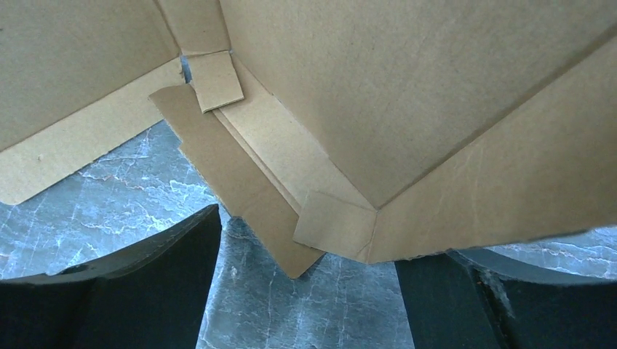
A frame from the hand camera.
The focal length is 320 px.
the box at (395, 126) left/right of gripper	right
